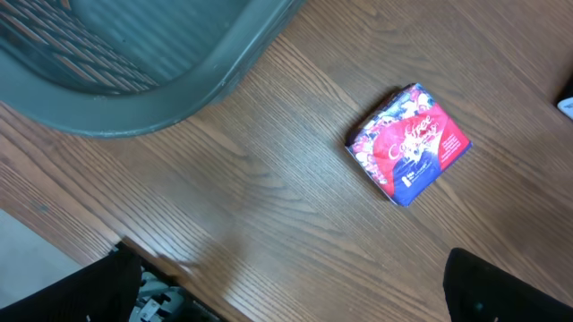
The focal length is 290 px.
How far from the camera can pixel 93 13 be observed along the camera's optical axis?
0.380 m

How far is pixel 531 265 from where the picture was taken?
1.546 feet

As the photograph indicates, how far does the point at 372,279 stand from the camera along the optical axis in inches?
17.46

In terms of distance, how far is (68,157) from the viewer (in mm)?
390

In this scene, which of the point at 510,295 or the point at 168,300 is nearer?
the point at 510,295

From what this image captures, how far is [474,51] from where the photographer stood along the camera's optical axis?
17.47 inches

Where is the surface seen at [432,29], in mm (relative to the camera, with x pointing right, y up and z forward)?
(219, 199, 435)

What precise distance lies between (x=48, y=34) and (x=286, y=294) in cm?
41.2

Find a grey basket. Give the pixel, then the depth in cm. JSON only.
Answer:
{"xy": [180, 99], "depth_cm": 18.0}

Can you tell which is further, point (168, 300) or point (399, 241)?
point (399, 241)

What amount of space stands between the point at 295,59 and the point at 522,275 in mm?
502

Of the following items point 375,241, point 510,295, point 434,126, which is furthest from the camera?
point 375,241

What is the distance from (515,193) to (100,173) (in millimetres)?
627

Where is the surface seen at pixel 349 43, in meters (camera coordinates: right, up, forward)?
(0.090, 0.173, 0.422)

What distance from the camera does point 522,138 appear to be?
459 millimetres

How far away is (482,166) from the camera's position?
45.4 centimetres

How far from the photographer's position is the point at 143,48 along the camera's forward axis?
38.9 centimetres

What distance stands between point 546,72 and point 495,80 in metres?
0.089
